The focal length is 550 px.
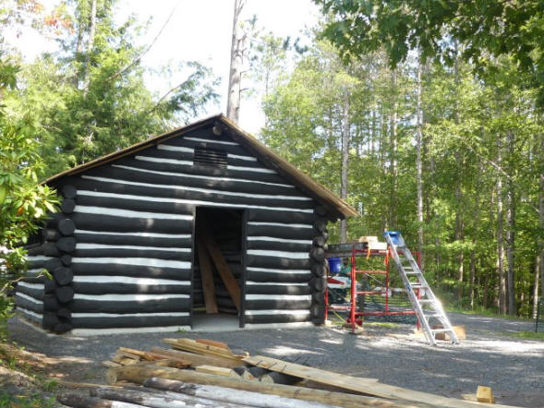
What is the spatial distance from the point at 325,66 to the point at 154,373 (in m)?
31.9

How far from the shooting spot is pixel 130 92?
2139cm

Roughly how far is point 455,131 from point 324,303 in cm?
1520

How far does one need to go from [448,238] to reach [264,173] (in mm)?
19530

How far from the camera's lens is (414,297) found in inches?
457

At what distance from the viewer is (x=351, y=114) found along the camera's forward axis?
32693 millimetres

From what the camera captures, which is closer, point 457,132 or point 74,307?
point 74,307

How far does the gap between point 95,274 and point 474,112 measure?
2066 centimetres

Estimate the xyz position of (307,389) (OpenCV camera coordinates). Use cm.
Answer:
(35, 185, 531)

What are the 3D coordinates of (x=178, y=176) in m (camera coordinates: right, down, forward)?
(-2.03, -0.58, 12.00)

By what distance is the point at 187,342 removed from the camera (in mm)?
7336

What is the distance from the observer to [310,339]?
36.9ft

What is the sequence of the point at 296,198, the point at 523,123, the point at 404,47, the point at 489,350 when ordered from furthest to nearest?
1. the point at 523,123
2. the point at 296,198
3. the point at 489,350
4. the point at 404,47

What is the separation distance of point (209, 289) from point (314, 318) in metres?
4.04

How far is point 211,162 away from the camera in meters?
12.4

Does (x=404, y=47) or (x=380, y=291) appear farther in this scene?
(x=380, y=291)

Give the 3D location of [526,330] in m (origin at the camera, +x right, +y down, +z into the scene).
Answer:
(7.23, 3.58, 15.21)

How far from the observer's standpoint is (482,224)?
3055 centimetres

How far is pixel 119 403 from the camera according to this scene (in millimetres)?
4995

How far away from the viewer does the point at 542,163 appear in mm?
22515

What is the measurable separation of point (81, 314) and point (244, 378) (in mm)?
5925

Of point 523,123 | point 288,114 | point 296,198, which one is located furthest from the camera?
point 288,114
